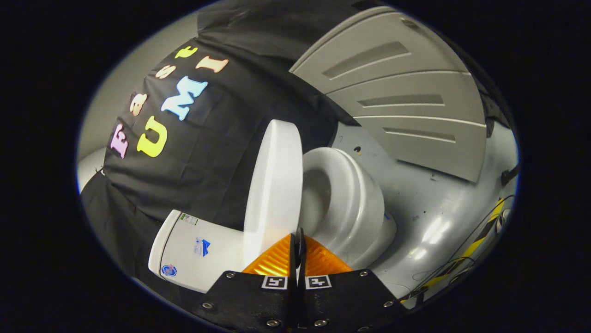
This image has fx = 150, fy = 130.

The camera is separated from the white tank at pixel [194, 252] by 28 cm.
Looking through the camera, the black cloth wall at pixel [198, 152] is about 87 cm away.
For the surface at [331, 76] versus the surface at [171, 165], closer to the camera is the surface at [331, 76].
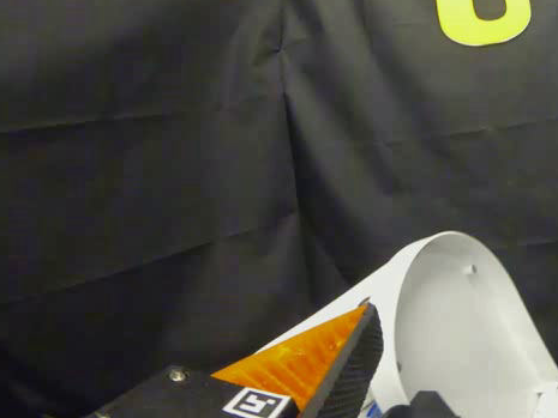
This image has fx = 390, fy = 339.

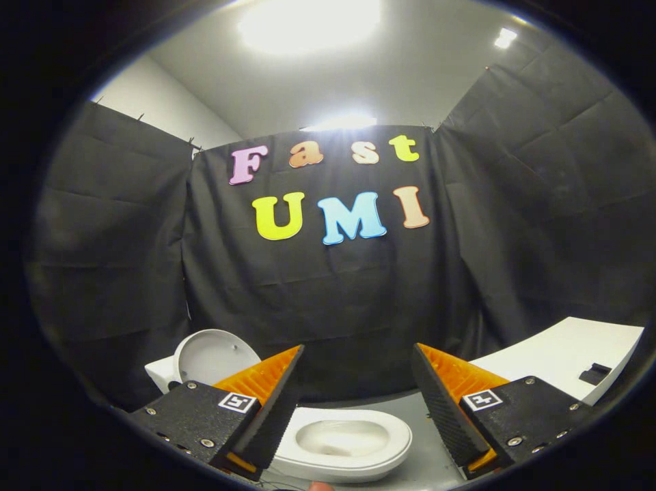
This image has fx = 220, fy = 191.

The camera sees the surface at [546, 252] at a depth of 52 cm.
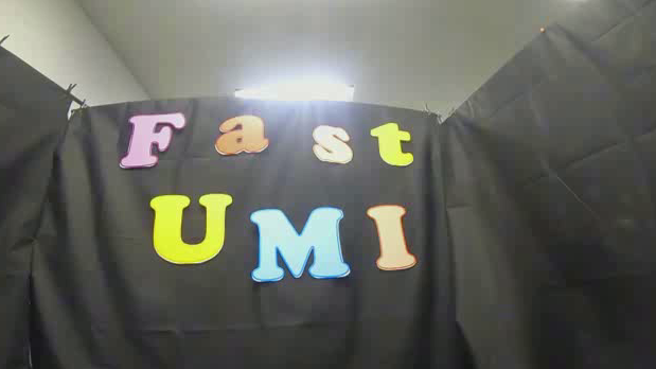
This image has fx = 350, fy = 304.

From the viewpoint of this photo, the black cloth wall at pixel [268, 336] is 104 cm away.
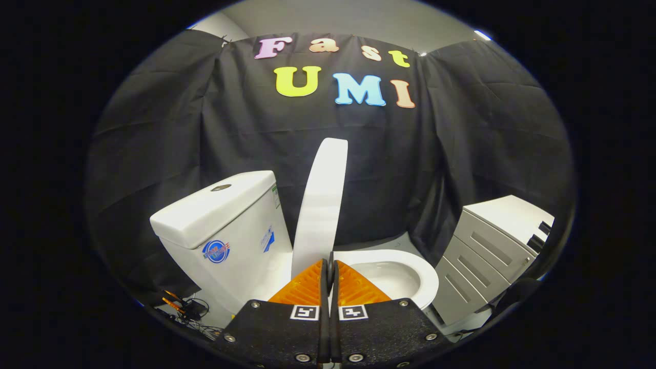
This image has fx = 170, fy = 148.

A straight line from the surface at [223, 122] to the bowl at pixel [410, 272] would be 133 cm long.
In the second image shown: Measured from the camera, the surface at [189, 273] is 103 cm away.
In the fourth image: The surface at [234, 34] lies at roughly 288 cm from the camera.
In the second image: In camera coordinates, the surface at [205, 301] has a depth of 105 cm.
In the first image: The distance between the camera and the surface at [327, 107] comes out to 103 cm.
